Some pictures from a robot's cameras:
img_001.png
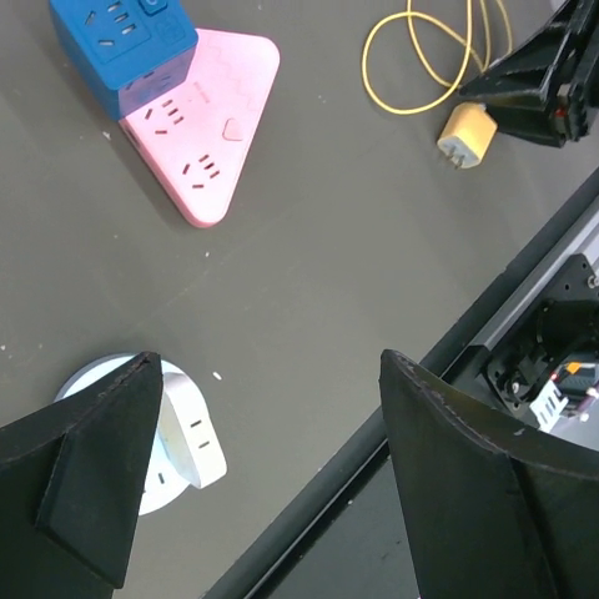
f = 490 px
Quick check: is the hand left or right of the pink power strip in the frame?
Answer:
right
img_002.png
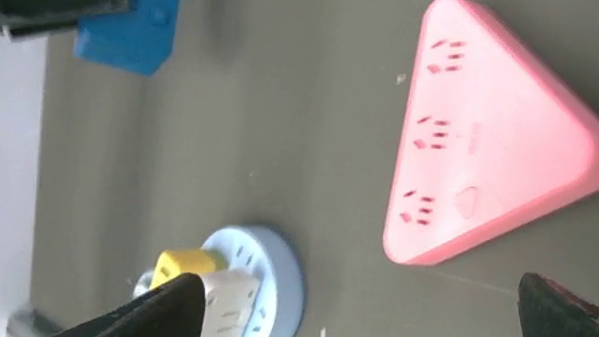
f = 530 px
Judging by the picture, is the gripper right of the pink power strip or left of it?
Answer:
left
